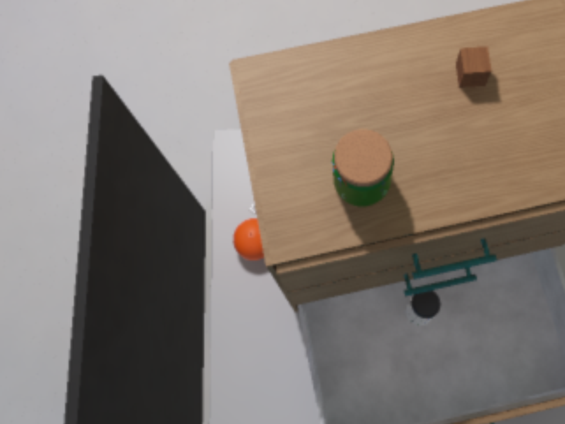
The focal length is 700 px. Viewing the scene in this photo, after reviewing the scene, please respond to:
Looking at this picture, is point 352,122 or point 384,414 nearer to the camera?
point 352,122

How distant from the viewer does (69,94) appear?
94.36 inches

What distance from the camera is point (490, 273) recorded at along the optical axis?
1400 millimetres

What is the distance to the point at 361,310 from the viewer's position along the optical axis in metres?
1.41

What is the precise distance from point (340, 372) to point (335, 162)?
0.64 meters

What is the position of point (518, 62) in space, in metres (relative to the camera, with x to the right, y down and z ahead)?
(0.341, -0.215, 0.976)

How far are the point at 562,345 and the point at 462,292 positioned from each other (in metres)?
0.21

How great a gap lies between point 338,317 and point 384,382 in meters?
0.15

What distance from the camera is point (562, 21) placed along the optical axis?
986mm

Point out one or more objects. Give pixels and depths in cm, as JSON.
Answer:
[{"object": "jar", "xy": [363, 168], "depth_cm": 85.2}, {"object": "block", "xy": [474, 67], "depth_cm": 92.9}]

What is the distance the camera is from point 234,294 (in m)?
1.45

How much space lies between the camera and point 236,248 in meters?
1.42

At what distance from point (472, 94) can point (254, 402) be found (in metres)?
0.75

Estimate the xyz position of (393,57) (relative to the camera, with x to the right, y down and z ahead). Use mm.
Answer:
(162, -225, 996)

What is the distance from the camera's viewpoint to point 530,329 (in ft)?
4.48

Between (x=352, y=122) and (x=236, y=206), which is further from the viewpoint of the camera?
(x=236, y=206)

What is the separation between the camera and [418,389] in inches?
53.56
